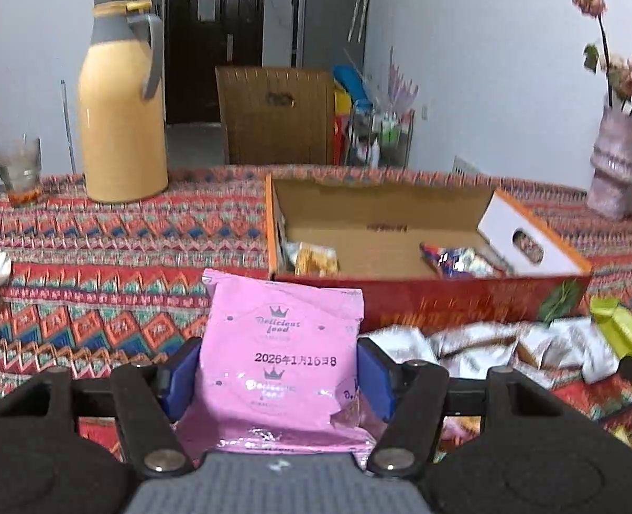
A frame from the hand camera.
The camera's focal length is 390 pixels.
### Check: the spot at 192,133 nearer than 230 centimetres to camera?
No

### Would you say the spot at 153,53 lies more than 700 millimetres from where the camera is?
No

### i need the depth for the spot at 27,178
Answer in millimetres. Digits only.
495

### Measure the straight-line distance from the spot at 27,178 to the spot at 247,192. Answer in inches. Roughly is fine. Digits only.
15

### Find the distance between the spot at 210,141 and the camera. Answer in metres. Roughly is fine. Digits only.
3.74

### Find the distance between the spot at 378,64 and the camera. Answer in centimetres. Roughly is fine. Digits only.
254

